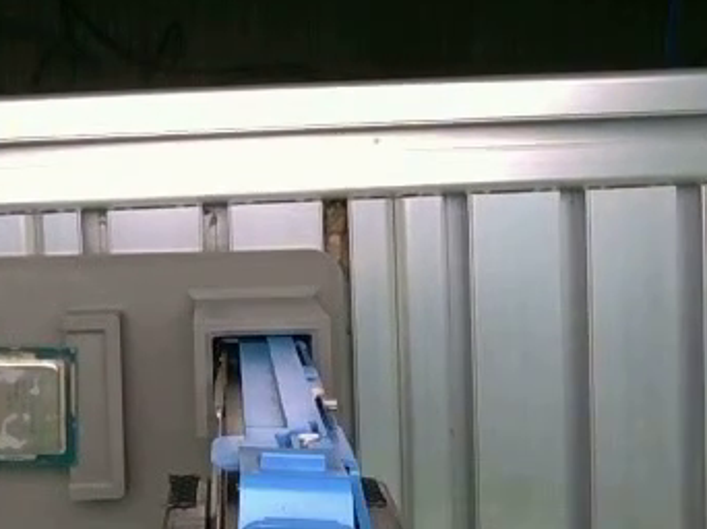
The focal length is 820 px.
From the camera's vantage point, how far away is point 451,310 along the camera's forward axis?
284mm

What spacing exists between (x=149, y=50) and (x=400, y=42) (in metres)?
0.34

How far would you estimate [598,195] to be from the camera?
28.7 centimetres

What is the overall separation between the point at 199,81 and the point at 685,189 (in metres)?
0.86

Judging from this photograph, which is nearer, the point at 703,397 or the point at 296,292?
the point at 296,292

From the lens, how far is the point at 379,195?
0.905 ft

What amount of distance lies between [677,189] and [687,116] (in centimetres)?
2.4

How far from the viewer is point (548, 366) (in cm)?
29.2

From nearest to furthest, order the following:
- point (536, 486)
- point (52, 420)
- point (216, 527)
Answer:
point (216, 527), point (52, 420), point (536, 486)

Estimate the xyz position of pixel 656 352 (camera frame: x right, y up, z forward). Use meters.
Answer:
(0.102, -0.029, 0.297)

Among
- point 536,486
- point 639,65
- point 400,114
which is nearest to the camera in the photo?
point 400,114

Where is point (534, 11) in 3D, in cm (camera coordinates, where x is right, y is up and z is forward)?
(24.3, 34.3, 112.2)

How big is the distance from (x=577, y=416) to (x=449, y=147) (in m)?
0.10

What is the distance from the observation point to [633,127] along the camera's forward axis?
286 mm

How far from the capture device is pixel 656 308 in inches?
11.61

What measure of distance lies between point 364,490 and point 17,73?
1030mm

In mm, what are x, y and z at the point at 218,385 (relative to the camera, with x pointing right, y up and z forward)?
(-36, -32, 216)

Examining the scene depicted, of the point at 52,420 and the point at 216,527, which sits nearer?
the point at 216,527

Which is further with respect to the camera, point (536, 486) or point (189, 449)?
point (536, 486)

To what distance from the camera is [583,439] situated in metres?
0.30

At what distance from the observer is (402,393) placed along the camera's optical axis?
285mm

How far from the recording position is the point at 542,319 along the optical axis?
0.29 m

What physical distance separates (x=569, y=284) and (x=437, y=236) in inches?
1.89
